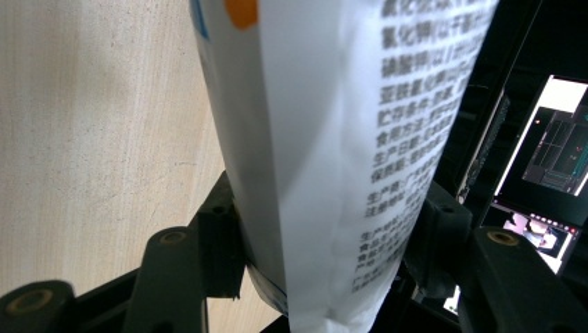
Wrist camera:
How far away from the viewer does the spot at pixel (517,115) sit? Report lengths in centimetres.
135.2 cm
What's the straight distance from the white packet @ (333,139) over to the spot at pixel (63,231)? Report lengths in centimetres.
18.3 cm
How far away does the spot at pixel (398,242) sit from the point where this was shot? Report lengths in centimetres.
7.4 cm
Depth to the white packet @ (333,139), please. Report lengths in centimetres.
4.9 cm
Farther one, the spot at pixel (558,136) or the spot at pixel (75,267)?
the spot at pixel (558,136)
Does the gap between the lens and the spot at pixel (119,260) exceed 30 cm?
no
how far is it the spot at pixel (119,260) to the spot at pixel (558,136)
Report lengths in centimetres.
171.1 cm
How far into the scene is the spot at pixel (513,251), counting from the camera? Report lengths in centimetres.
6.6 cm
